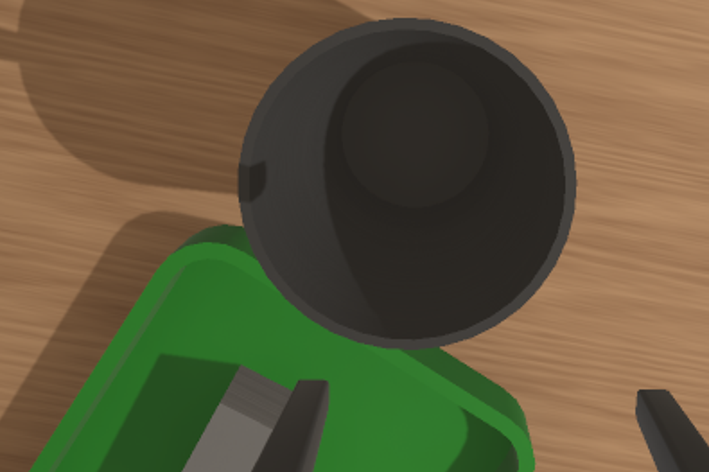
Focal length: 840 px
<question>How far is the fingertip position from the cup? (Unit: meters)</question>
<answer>0.185 metres</answer>
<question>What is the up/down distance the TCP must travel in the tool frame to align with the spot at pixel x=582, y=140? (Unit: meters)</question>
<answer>0.011 metres up</answer>
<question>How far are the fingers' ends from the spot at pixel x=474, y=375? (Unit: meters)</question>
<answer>0.197 metres</answer>
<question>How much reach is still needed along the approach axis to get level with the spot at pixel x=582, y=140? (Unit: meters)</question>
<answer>0.189 metres</answer>
